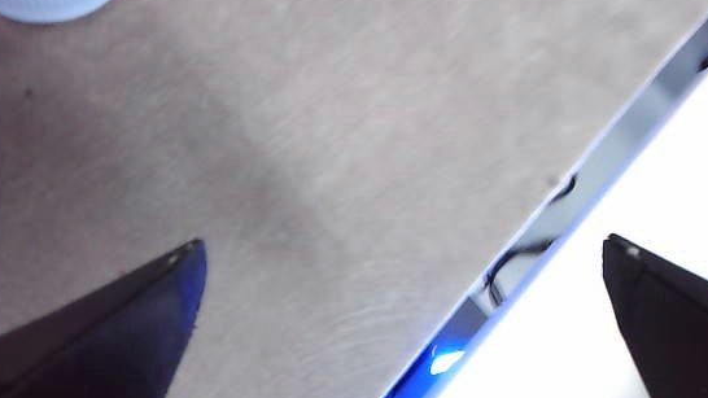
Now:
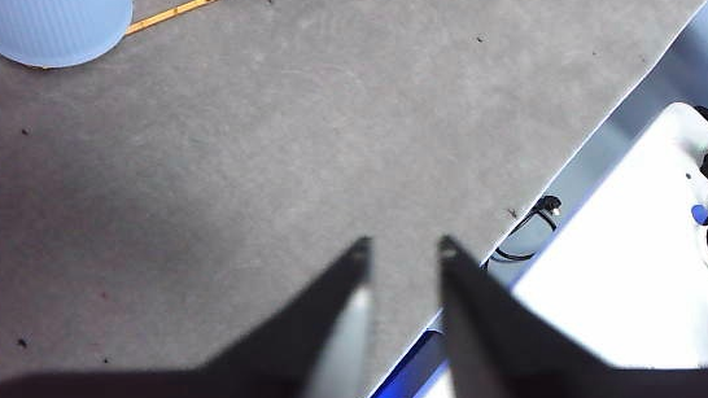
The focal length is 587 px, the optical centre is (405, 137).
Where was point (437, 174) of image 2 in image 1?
[474, 138]
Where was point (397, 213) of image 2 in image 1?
[431, 182]
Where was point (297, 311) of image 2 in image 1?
on the gripper
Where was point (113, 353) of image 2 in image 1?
hidden
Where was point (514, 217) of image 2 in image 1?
[551, 185]
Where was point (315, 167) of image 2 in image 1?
[344, 132]
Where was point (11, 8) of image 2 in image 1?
out of view
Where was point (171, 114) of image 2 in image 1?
[188, 72]
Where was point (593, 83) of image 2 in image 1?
[643, 36]
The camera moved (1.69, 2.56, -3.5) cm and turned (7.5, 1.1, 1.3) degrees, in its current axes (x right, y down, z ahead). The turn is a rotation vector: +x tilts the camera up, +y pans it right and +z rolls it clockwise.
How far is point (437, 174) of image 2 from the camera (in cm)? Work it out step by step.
Match in image 1: (474, 138)
Lens distortion: small
Corrected for the turn = (474, 138) rotated by (-7.5, -1.1, -1.3) degrees = (464, 214)
Shift in y = 214 - 174 = 40 px
Pixels from centre = 214 - 137 = 77 px
Depth = (focal length * move down - pixels from centre * move ahead) / shift = (587 * 2.56 - 77 * (-3.5)) / 40 = (1502.72 - (-269.5)) / 40 = 1772.22 / 40 = 44.3 cm
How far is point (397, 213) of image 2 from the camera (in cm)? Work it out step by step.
Match in image 1: (431, 182)
Lens distortion: small
Corrected for the turn = (431, 182) rotated by (-7.5, -1.1, -1.3) degrees = (422, 260)
Shift in y = 260 - 213 = 47 px
Pixels from centre = 260 - 137 = 123 px
Depth = (focal length * move down - pixels from centre * move ahead) / shift = (587 * 2.56 - 123 * (-3.5)) / 47 = (1502.72 - (-430.5)) / 47 = 1933.22 / 47 = 41.1 cm
